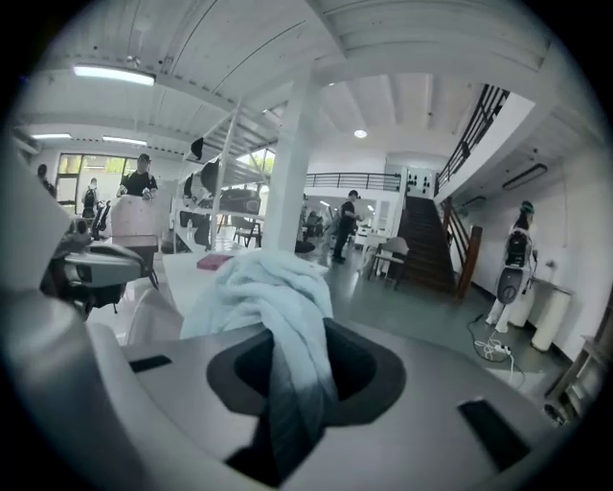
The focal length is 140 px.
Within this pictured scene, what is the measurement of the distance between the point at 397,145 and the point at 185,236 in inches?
333.15

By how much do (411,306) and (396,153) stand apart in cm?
745.2

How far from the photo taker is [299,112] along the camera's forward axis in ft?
3.375

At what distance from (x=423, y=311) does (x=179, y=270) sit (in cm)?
245.2

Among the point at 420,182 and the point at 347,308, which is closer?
the point at 347,308

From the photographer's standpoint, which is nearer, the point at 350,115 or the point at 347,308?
the point at 347,308

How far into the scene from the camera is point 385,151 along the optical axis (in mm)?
5759

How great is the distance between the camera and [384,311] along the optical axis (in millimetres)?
1500

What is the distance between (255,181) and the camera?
5.039 ft

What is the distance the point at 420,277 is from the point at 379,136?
6.911 metres

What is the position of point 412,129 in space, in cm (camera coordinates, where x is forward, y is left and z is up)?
(483.0, -494.3, 544.8)

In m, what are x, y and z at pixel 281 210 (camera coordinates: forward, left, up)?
(1.178, 0.222, 0.291)

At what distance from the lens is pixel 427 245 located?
3.172 m

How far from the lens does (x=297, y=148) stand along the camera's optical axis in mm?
1122

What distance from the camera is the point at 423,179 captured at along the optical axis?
6.056 metres

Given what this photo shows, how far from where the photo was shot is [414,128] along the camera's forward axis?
4.770 metres

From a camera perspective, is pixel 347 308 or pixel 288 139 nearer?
pixel 288 139

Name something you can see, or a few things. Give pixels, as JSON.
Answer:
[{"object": "clothing", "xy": [279, 308]}]
